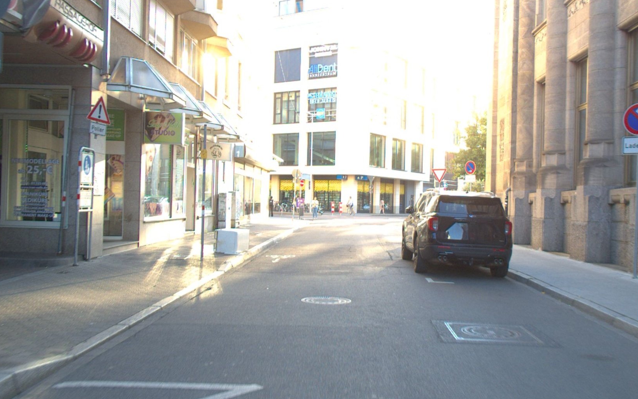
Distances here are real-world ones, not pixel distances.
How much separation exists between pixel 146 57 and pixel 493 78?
48.8 ft

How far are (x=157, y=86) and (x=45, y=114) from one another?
7.83 ft

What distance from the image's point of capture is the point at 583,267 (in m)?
13.6

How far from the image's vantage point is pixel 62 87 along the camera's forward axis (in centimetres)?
1314

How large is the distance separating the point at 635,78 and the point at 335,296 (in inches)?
387

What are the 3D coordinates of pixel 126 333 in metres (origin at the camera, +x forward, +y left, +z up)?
(7.24, 2.20, -1.46)

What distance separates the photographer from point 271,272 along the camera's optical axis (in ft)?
43.1

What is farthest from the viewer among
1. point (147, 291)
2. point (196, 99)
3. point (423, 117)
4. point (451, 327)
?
point (423, 117)

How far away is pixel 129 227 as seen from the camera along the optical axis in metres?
16.4

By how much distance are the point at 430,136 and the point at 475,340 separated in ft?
236

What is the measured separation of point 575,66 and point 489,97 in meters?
7.94

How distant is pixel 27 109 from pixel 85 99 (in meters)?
1.82

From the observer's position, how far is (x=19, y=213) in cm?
1291

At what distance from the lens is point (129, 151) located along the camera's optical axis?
16421mm

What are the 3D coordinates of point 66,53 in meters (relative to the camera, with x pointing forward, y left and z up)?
(11.49, 4.59, 2.54)

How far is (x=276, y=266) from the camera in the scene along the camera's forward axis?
14250mm

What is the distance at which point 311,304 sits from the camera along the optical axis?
9167 mm

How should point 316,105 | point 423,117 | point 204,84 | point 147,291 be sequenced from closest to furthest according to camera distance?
point 147,291 < point 204,84 < point 316,105 < point 423,117

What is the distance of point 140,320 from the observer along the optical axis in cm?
792

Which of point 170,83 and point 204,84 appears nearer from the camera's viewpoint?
point 170,83

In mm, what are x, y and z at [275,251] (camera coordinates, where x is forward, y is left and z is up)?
(18050, 1249, -1419)

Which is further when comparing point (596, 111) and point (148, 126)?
point (148, 126)
